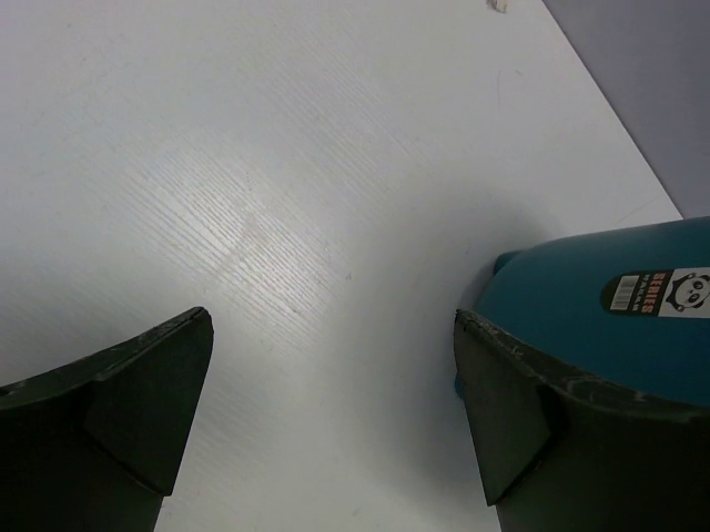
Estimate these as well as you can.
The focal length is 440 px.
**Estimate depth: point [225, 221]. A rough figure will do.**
about 31 cm

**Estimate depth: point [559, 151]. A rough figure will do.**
about 45 cm

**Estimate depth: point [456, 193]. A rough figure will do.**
about 39 cm

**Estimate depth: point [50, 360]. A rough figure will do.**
about 27 cm

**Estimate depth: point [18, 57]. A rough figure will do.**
about 26 cm

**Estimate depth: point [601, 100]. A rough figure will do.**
about 47 cm

